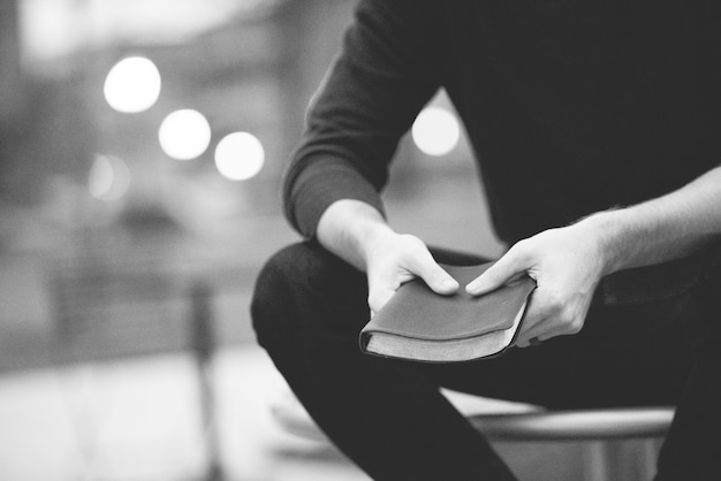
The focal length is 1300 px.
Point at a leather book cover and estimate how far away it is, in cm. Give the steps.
Location: (447, 320)
Endpoints: (362, 336), (525, 304)
Apparent size = sqrt((525 - 362)^2 + (336 - 304)^2) = 166 px
Physical size: about 15.0 cm
Distance = focal length * physical size / apparent size = 1300 * 15.0 / 166 = 117.5 cm
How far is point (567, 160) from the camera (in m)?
1.50
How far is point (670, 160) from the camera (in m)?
1.46
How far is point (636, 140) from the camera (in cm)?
146.5
